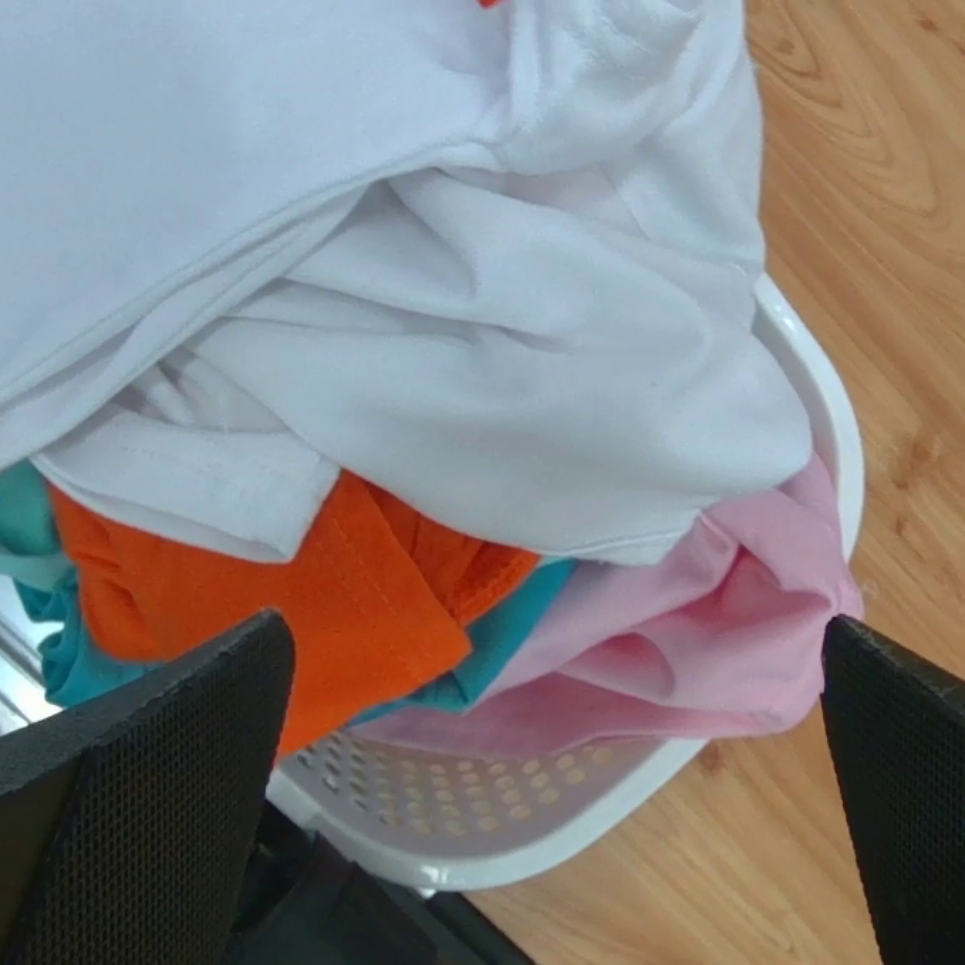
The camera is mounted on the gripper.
Looking down from my wrist, is the laundry basket at pixel column 449, row 822 off to my left? Reply YES or NO.
=> YES
I need to line up with the white cloth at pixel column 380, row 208. How far sideways (cm)? No need to be exact. Reply in plain English.
=> Estimate: 4 centimetres left.
Still short of the laundry basket at pixel column 449, row 822 after the jaws advance 3 centimetres straight ahead? Reply YES or NO.
=> YES
